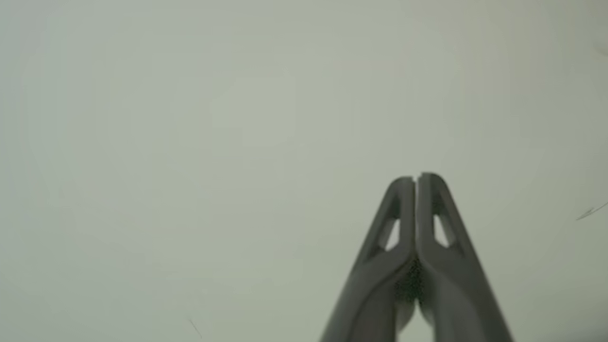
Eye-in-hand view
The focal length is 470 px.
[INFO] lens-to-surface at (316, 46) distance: 51.5 cm
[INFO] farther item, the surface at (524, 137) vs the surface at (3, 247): The surface at (3, 247)
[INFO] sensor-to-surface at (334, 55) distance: 51.8 cm
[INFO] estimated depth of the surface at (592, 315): 71.0 cm
